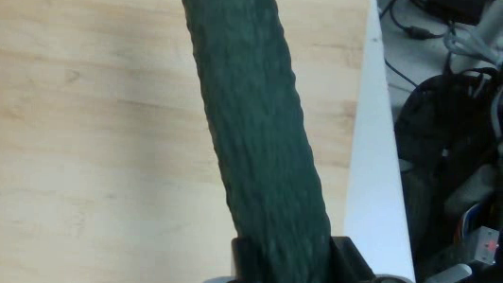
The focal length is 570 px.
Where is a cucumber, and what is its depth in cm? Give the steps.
Position in the image: (262, 148)
Edge pixels: (221, 176), (312, 154)
Size in pixels = sqrt((312 - 221)^2 + (176 - 154)^2) = 94 px
Actual size ≈ 3.2 cm
Distance = focal length * actual size / size in pixels = 570 * 3.2 / 94 = 19.4 cm
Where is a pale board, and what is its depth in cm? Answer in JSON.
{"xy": [41, 168], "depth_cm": 36.6}
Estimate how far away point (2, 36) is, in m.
0.398
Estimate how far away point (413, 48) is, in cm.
103.3
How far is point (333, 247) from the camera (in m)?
0.191
